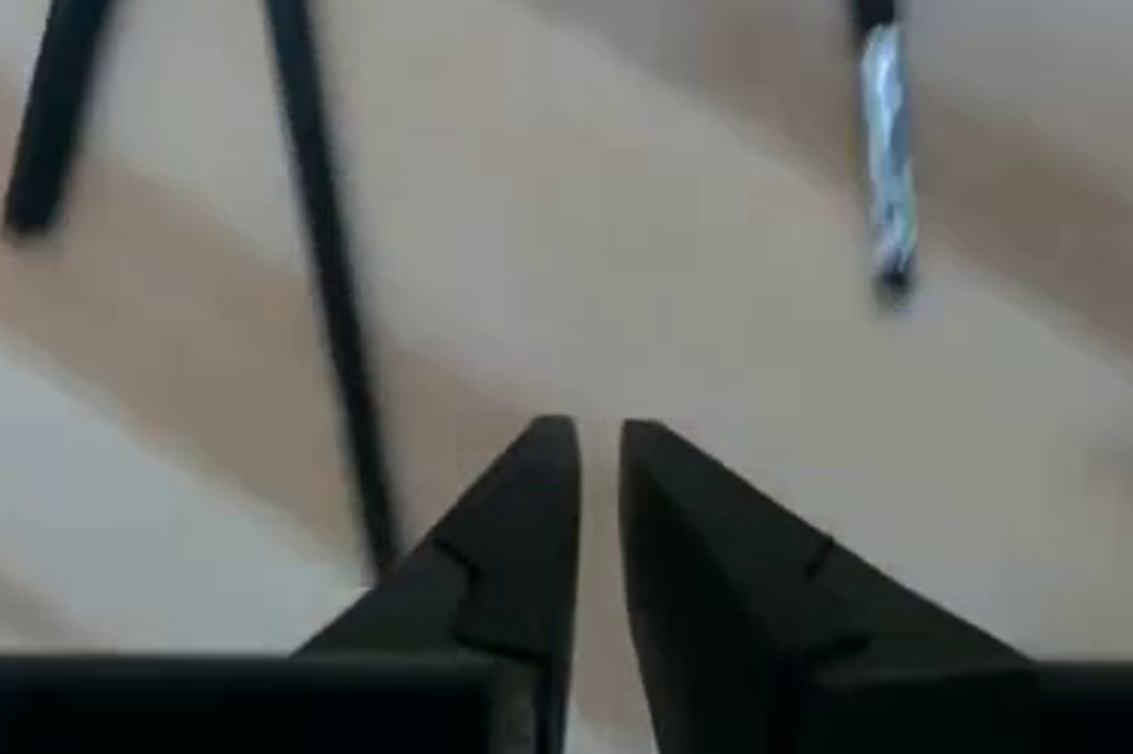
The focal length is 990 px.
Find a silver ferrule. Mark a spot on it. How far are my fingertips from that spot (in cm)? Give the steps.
Where the fingertips would meet: pixel (602, 456), depth ~ 10.9 cm
Silver ferrule: pixel (886, 116), depth ~ 14.2 cm
Forward = object depth - fingertip depth = 14.2 - 10.9 = 3.3 cm
Right of the fingertips ~ 4.4 cm
Down from the fingertips ~ -4.3 cm
Distance = sqrt(forward**2 + right**2 + down**2) = sqrt(3.3**2 + 4.4**2 + (-4.3)**2) = 7.0 cm
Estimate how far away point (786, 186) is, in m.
0.145
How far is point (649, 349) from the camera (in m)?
0.150
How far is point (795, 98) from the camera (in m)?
0.143
